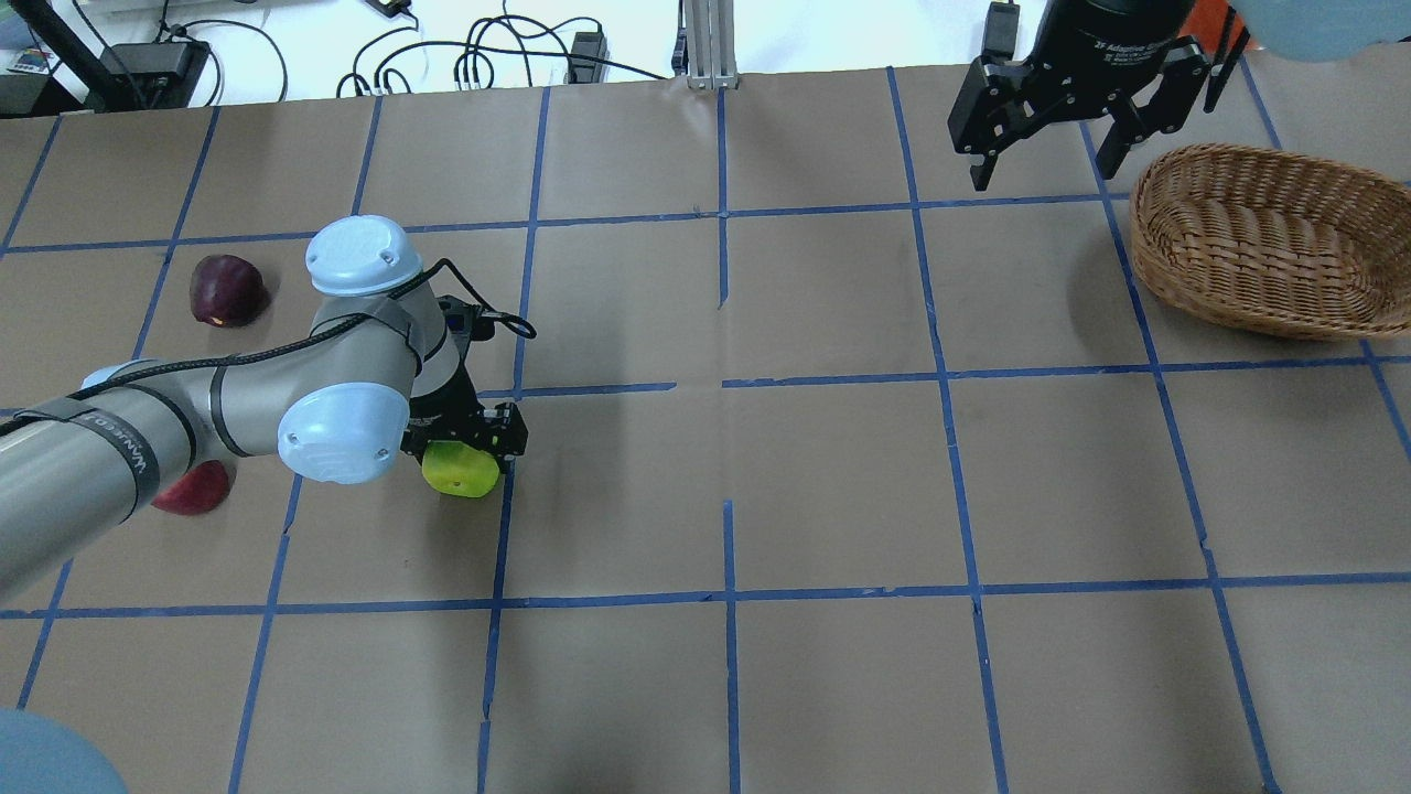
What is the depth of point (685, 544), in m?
0.808
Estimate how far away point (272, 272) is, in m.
0.972
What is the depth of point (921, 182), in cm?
98.6
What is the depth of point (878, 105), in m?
1.040
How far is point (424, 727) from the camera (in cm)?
74.8
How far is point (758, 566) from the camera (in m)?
0.795
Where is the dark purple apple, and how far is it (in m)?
(225, 290), 0.912 m
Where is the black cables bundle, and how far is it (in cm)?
(472, 55), 118.6 cm
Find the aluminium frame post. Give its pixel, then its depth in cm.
(710, 23), 96.7 cm
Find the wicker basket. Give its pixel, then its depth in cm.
(1283, 244), 89.9 cm
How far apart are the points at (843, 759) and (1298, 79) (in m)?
1.053
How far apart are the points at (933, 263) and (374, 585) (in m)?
0.732
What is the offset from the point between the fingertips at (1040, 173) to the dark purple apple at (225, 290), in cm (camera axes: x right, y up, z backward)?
-81.6, -3.9, -34.5
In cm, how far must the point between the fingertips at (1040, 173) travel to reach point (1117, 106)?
8.5
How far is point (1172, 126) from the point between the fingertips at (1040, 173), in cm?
8.6
